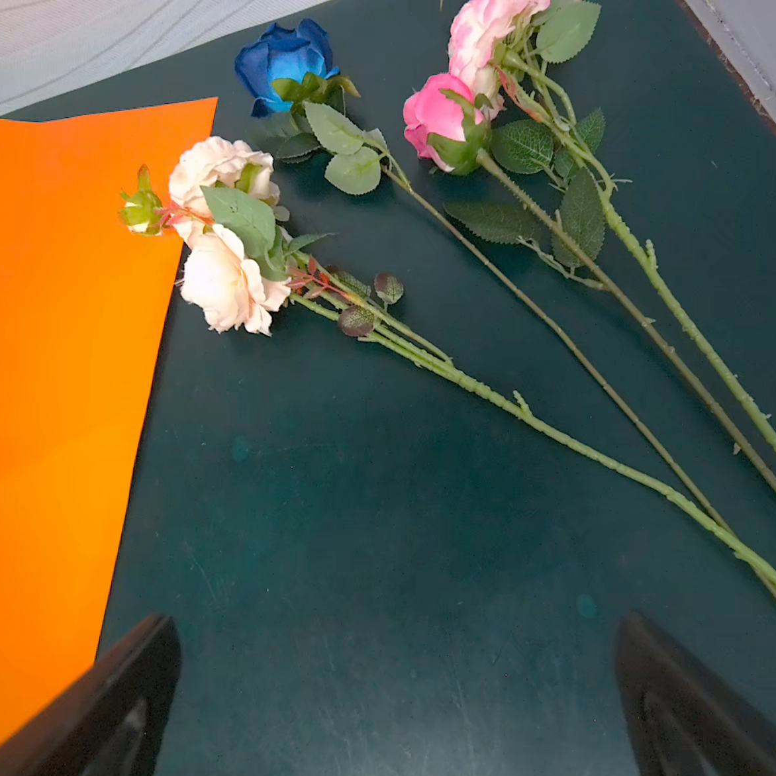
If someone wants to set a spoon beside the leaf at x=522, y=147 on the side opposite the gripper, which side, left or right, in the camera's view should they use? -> Right.
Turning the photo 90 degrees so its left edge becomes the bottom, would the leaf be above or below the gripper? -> Above.
